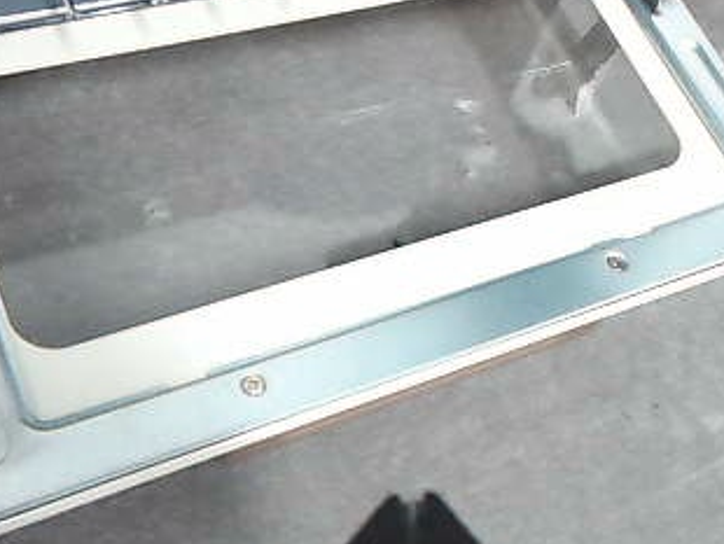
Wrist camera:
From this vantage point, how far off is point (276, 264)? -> around 35.3cm
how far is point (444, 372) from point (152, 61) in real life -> around 16.3cm
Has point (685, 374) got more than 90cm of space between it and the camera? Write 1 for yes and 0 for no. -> 0
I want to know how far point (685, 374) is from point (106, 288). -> around 19.8cm
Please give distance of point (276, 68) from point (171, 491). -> around 16.2cm
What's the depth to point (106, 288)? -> around 33.7cm
